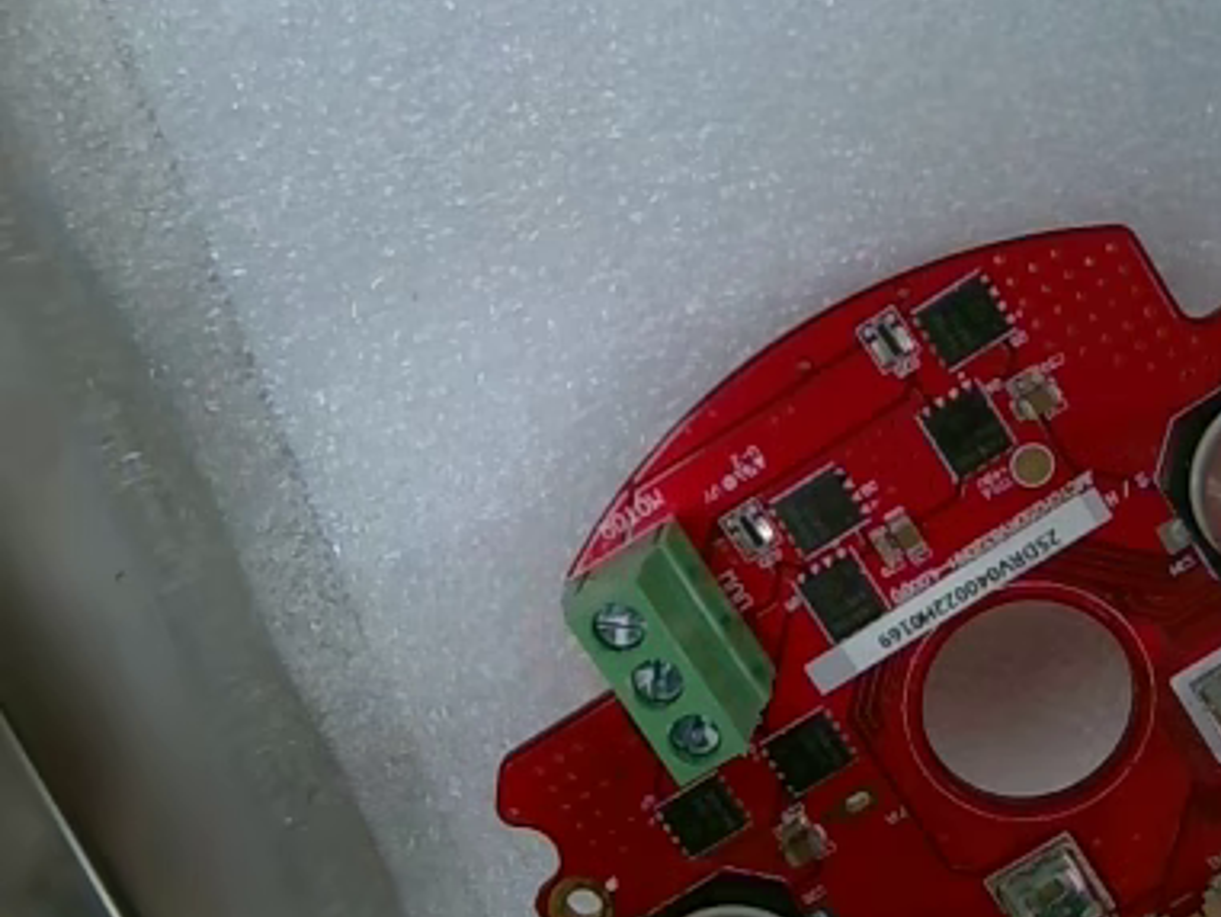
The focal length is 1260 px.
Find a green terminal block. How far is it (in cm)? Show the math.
Pixel: (658, 626)
Edge pixels: (617, 694), (737, 613)
Apparent size = √((737 − 617)² + (694 − 613)²) = 145 px
True size ≈ 1.3 cm
Distance = focal length × true size ÷ apparent size = 1260 × 1.3 ÷ 145 = 11.3 cm
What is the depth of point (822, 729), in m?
0.11
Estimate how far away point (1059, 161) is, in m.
0.11
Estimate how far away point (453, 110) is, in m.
0.10
